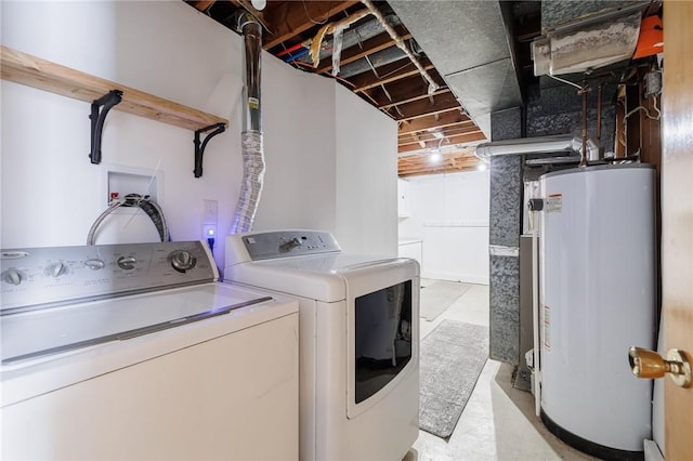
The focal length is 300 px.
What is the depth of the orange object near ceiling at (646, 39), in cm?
149.2
